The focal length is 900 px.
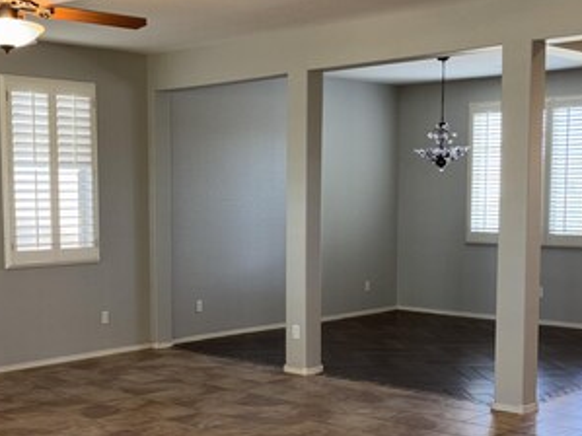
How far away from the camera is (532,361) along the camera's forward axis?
6.16 meters

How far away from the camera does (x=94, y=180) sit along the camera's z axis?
7.75 metres

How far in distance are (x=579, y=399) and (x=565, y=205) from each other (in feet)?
12.7

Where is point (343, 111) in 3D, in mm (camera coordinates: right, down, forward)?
(573, -1198, 10548)

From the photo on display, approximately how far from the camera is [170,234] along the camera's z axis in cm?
846

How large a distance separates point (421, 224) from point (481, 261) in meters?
0.91

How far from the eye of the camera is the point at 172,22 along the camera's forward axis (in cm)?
666

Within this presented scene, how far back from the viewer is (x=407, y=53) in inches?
259

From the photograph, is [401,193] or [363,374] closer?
[363,374]

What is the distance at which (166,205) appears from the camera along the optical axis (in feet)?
27.4

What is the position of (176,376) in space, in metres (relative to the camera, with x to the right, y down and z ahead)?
(-0.92, 1.27, 7.08)

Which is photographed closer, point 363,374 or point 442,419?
point 442,419

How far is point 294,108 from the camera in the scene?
7.19 meters

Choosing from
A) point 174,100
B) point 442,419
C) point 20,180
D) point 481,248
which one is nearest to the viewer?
point 442,419

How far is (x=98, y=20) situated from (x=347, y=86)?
239 inches

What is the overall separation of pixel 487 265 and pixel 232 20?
16.8ft

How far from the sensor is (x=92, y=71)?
776 cm

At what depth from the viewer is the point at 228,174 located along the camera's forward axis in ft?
30.2

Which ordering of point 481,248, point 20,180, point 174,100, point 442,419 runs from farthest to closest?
point 481,248
point 174,100
point 20,180
point 442,419

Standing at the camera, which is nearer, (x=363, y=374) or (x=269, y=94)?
(x=363, y=374)

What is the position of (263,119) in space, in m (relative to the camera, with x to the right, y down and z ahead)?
(-0.30, -1.03, 9.63)

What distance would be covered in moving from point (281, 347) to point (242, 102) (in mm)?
2605

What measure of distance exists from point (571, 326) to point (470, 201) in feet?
5.88
